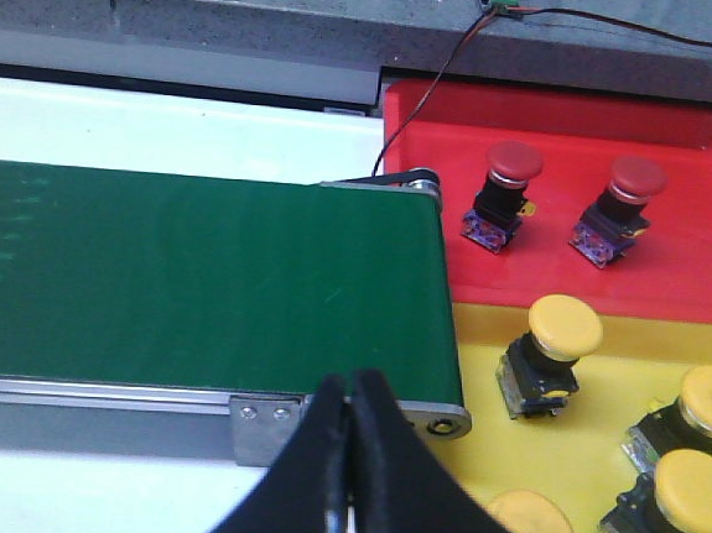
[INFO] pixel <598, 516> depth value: 331 mm.
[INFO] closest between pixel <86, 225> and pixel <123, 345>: Pixel <123, 345>.
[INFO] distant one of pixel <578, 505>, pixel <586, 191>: Pixel <586, 191>.
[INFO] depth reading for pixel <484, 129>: 557 mm.
